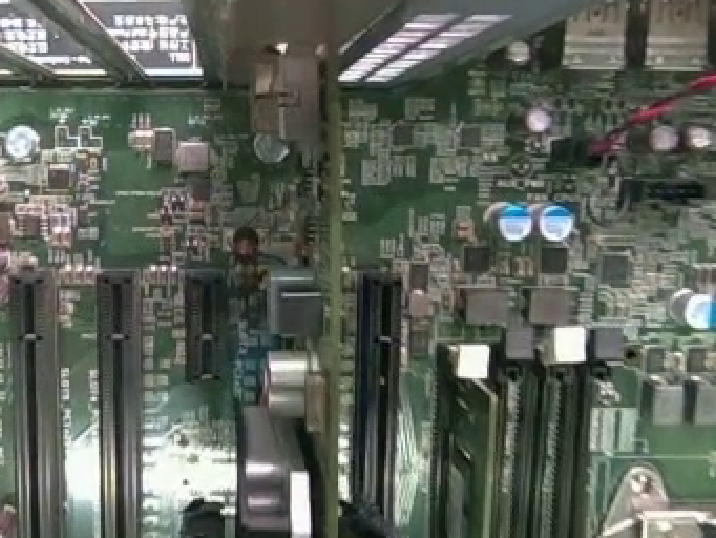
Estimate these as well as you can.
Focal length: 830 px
the motherboard seen at [131, 204] distance to camera (millimeters) ... 189
pixel [393, 61] observed depth (millimeters) ... 148
true distance the motherboard seen at [131, 204] to pixel [446, 402] (millimeters) ... 89
pixel [299, 158] depth value (millimeters) ... 195
lens-to-pixel [446, 402] distance (millimeters) ... 204
lens-to-pixel [154, 362] distance (millimeters) ... 194
